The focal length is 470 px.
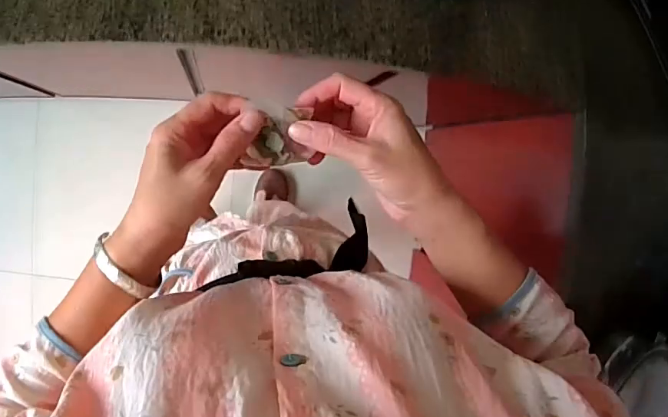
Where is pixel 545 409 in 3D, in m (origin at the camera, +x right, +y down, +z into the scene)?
(0.128, 0.106, 0.231)

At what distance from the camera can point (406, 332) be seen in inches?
10.96

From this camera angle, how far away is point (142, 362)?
0.777 feet

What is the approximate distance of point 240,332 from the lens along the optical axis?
0.30 m

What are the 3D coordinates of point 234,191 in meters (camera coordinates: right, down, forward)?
(-0.287, -0.050, 1.344)

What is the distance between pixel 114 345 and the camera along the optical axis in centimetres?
25.7

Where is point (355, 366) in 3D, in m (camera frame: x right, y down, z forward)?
(0.015, 0.085, 0.249)

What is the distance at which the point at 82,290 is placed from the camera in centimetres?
30.0

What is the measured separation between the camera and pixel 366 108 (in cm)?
34.9

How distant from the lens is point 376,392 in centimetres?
23.3

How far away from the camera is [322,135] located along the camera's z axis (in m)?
0.33

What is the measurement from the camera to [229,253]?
17.76 inches
